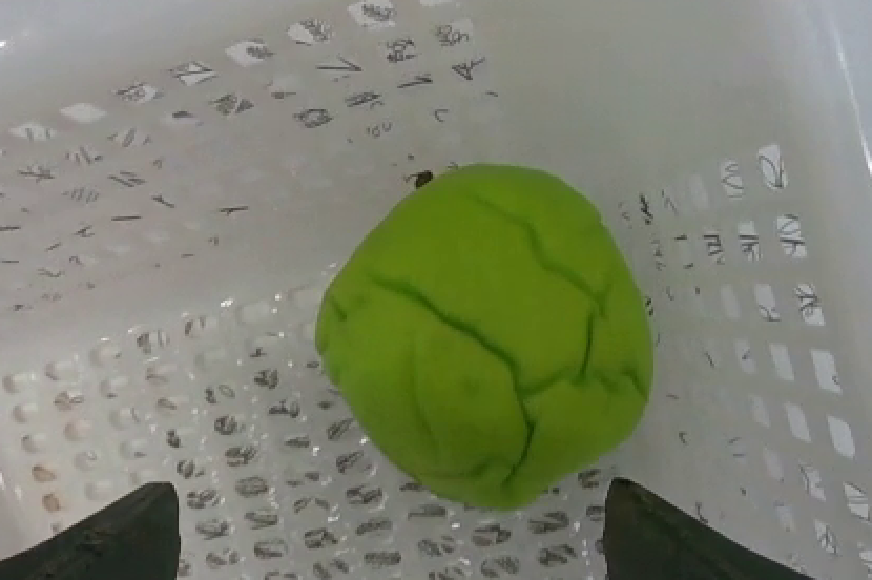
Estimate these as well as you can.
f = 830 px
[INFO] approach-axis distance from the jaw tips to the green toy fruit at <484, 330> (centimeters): 2
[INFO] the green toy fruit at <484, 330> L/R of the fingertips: right
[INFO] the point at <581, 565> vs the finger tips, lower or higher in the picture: lower
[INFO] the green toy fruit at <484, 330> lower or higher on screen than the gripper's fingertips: higher
